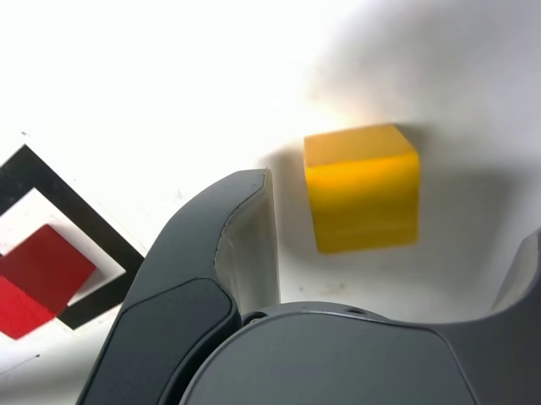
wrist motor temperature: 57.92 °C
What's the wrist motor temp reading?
57.92 °C
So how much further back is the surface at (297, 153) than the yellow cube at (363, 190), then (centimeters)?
3.6
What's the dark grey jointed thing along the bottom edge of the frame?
The robot's gripper
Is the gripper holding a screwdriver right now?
No, there's no screwdriver in the gripper.
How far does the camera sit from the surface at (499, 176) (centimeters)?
15.7
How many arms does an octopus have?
An octopus has eight arms.
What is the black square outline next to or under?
The black square outline is around and under the red cube.
